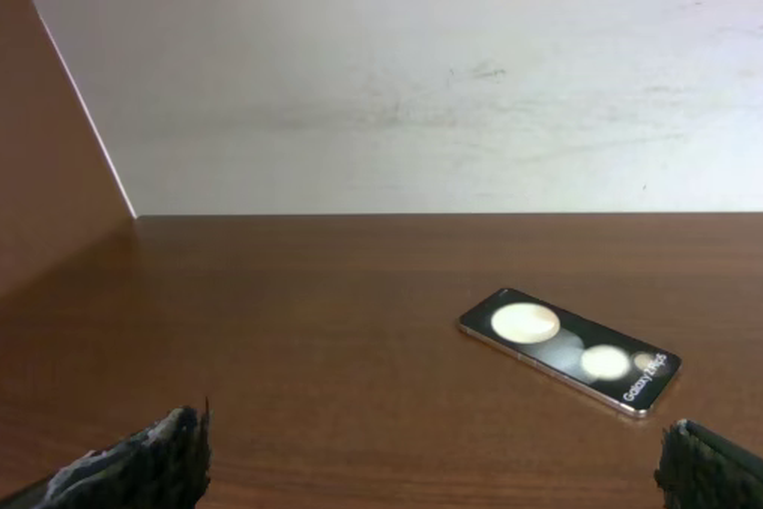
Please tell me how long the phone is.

roughly 166 mm

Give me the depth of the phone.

roughly 364 mm

